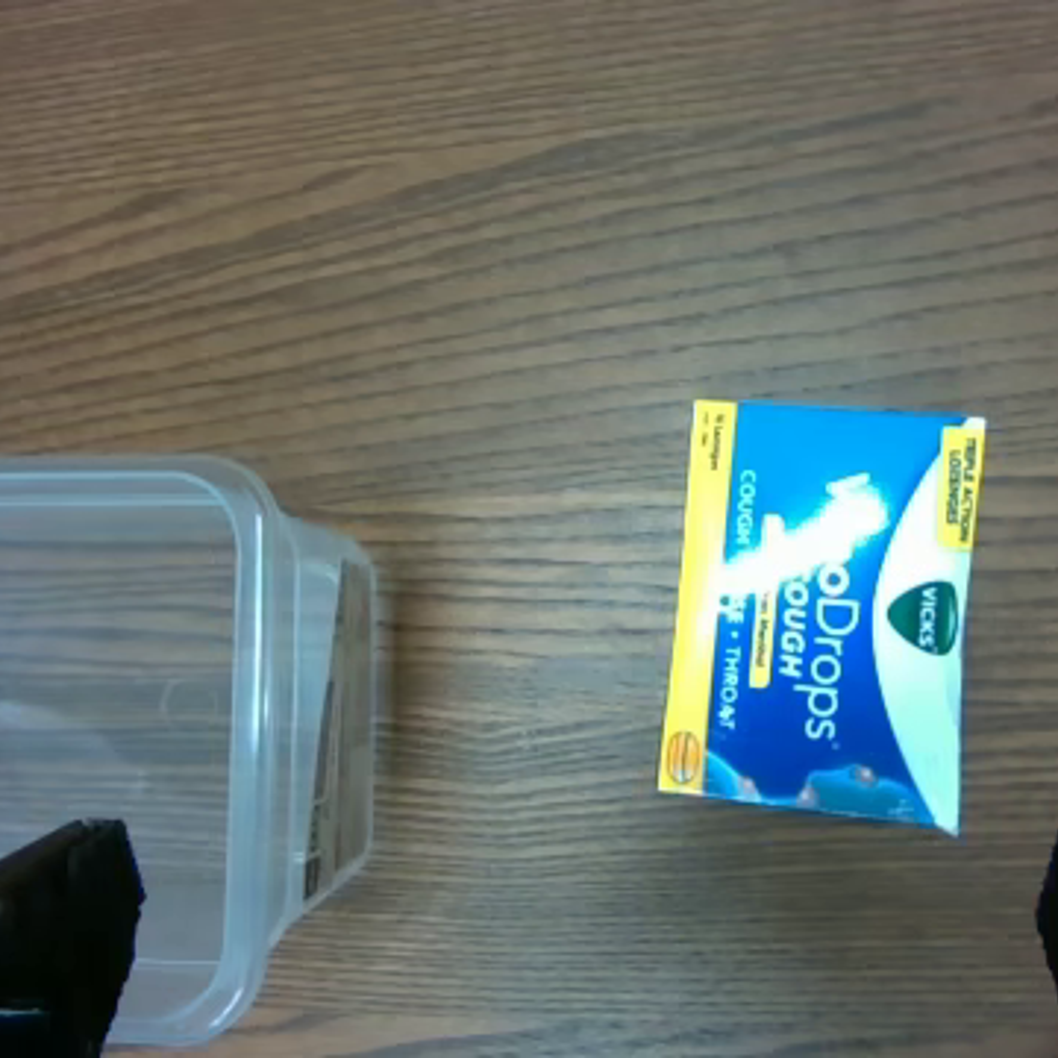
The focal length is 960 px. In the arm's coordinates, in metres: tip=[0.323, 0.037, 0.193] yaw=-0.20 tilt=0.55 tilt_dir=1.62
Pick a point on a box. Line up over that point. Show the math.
Box: pixel (830, 515)
Spot straight below the gripper: (673, 712)
Error right in the image ≈ 0.044 m
Error up in the image ≈ 0.056 m
Image right, in the arm's axes = (cos(yaw), sin(yaw)) = (cos(-0.20), sin(-0.20)) = (0.980, -0.199)
Image up, in the arm's axes = (-sin(yaw), cos(yaw)) = (0.199, 0.980)
Move = error right * image right + error up * image up = 0.044 * (0.980, -0.199) + 0.056 * (0.199, 0.980) = (0.054, 0.046) m
Target = tip + move = (0.323, 0.037) + (0.054, 0.046) = (0.377, 0.083) m
Distance to move = sqrt(0.054^2 + 0.046^2) = 0.071 m
Lined up already (within 0.02 m)? 0.071 >= 0.02, so no
